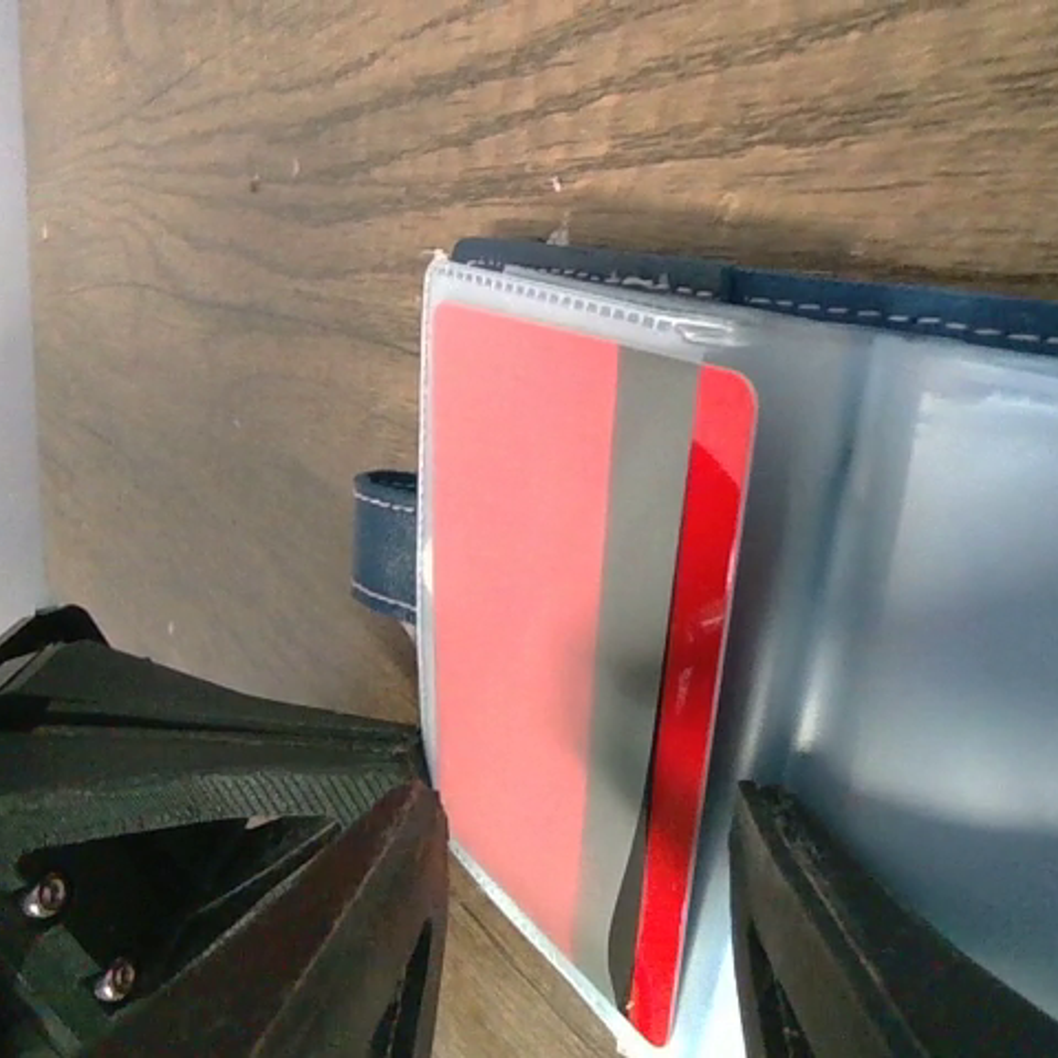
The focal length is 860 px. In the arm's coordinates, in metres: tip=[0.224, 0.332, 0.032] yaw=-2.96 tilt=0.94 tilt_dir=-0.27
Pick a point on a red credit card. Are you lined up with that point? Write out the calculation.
Red credit card: at (585, 457)
Going straight down, the gripper lands at: (638, 823)
Gap right in the image ≈ -0.002 m
Gap up in the image ≈ 0.042 m
Image right, in the arm's axes = (cos(yaw), sin(yaw)) = (cos(-2.96), sin(-2.96)) = (-0.984, -0.181)
Image up, in the arm's axes = (-sin(yaw), cos(yaw)) = (0.181, -0.984)
Move = gap right * image right + gap up * image up = -0.002 * (-0.984, -0.181) + 0.042 * (0.181, -0.984) = (0.010, -0.041) m
Target = tip + move = (0.224, 0.332) + (0.010, -0.041) = (0.234, 0.291) m
Distance to move = sqrt(0.010^2 + (-0.041)^2) = 0.042 m
Lined up (within 0.02 m)? 0.042 >= 0.02, so no
